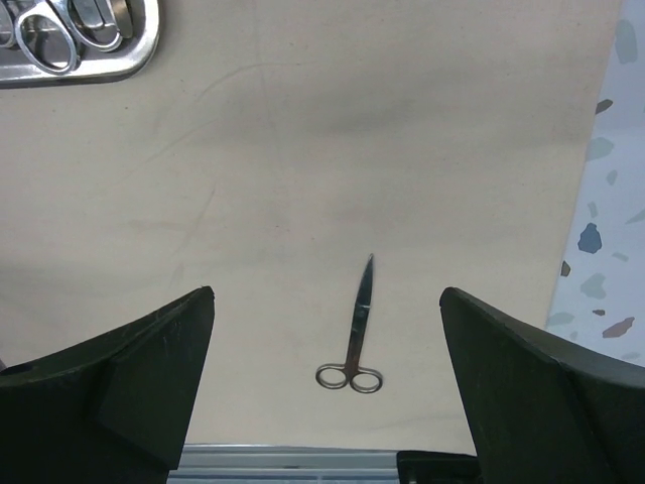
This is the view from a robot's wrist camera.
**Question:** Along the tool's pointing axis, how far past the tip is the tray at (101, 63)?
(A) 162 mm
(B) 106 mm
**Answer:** B

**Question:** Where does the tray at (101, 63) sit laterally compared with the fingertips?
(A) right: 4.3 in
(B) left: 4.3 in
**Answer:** B

